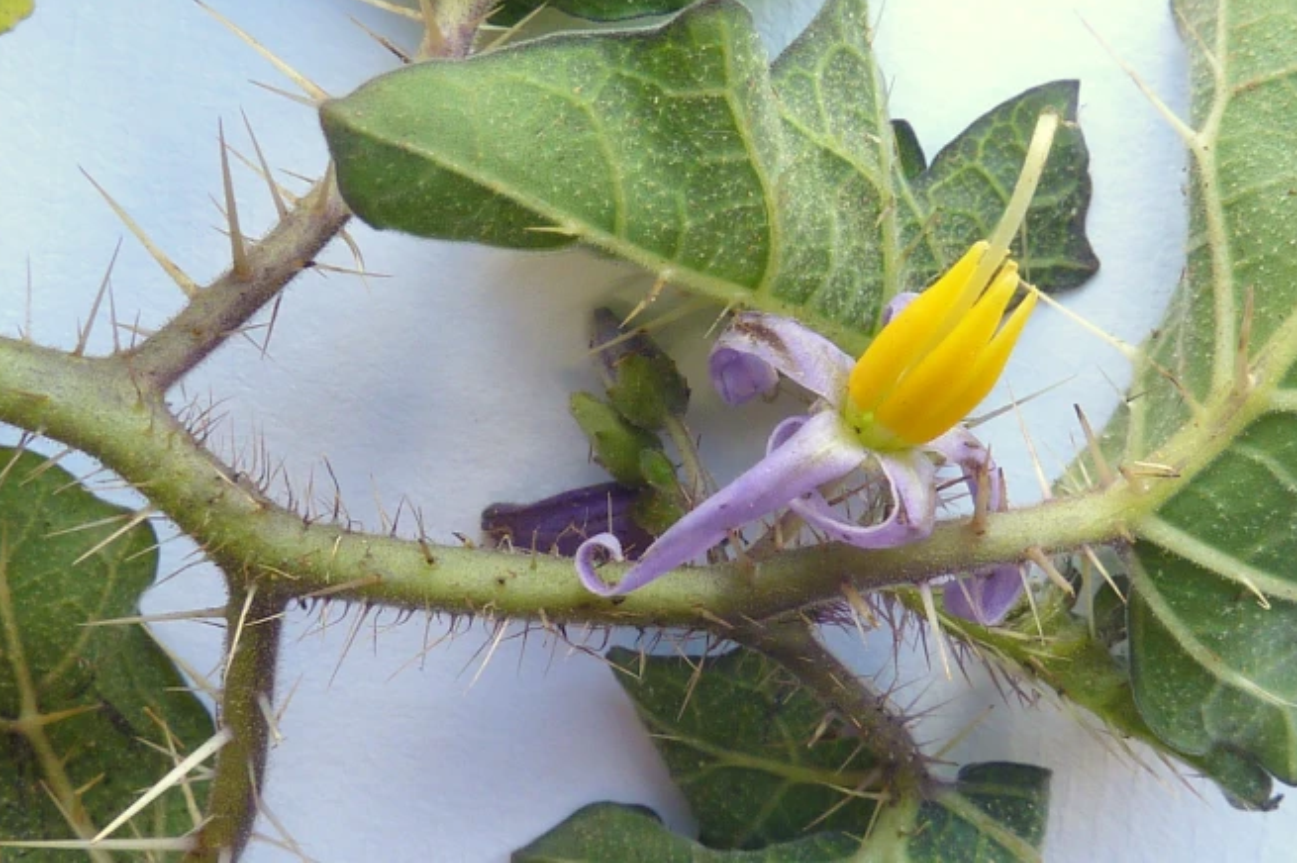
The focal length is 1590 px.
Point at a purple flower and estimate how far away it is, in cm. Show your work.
Location: (870, 414)
Edge pixels: (597, 592), (1056, 129)
Size in pixels = sqrt((1056 - 597)^2 + (592 - 129)^2) = 652 px
Physical size ≈ 2.4 cm
Distance = focal length * physical size / size in pixels = 1590 * 2.4 / 652 = 5.9 cm
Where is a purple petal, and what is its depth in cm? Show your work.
Location: (735, 503)
Edge pixels: (585, 586), (846, 438)
Size in pixels = sqrt((846 - 585)^2 + (586 - 438)^2) = 300 px
Physical size ≈ 1.1 cm
Distance = focal length * physical size / size in pixels = 1590 * 1.1 / 300 = 5.8 cm
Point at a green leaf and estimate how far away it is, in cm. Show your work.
Location: (701, 161)
Edge pixels: (321, 119), (1082, 196)
Size in pixels = sqrt((1082 - 321)^2 + (196 - 119)^2) = 765 px
Physical size ≈ 3.0 cm
Distance = focal length * physical size / size in pixels = 1590 * 3.0 / 765 = 6.2 cm
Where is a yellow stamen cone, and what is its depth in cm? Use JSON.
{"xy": [947, 365], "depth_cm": 5.7}
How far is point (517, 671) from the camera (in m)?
0.078
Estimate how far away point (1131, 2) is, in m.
0.082
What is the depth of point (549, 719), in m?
0.079
